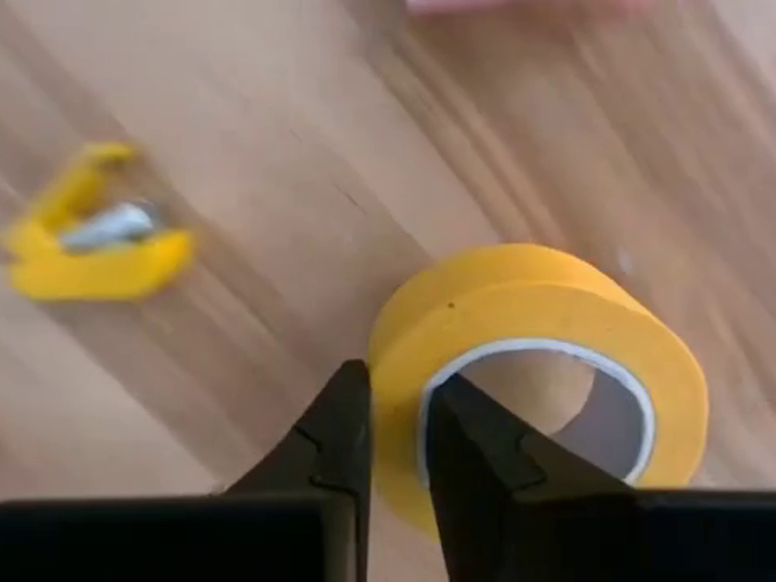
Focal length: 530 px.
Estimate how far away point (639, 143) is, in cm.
11.6
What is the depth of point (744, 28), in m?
0.108
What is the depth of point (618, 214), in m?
0.121
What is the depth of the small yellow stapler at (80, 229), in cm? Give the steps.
Physical span: about 3.4 cm
Opposite edges: (50, 185), (128, 298)
Span in the image = sqrt((128 - 50)^2 + (298 - 185)^2) = 137 px
Depth = focal length * physical span / span in the image = 530 * 3.4 / 137 = 13.2 cm
